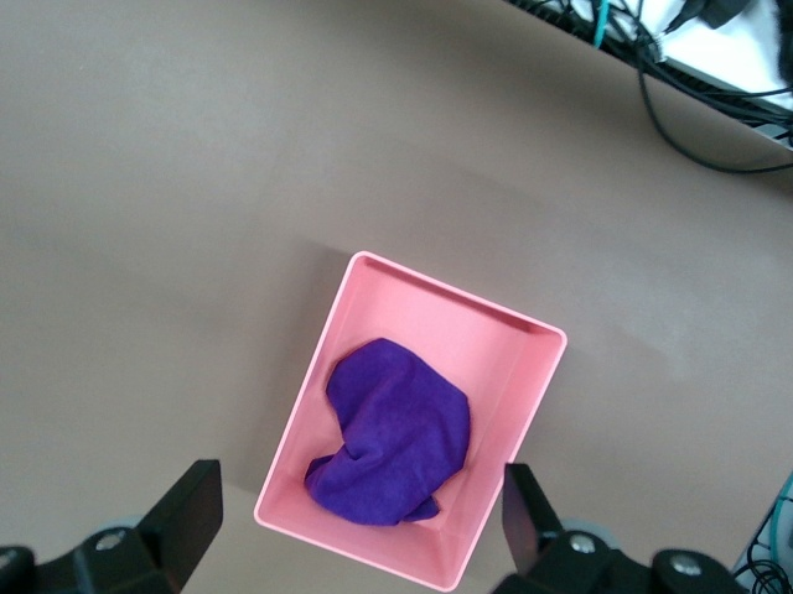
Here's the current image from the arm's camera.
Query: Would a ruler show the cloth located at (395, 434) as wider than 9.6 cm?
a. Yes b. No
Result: a
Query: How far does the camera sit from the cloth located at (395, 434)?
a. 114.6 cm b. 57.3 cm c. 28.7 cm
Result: b
